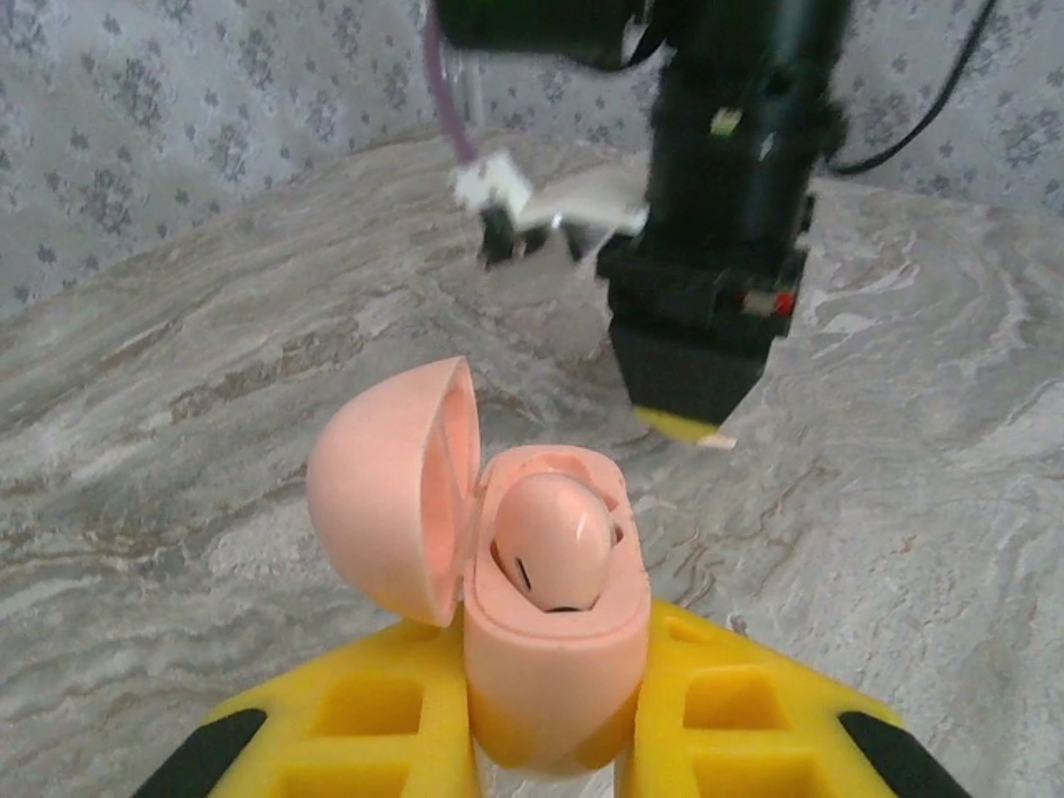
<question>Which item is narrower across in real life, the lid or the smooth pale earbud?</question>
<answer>the smooth pale earbud</answer>
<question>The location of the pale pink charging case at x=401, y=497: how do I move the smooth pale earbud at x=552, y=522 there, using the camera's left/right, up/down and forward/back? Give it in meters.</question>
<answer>0.014 m left / 0.003 m up / 0.004 m back</answer>
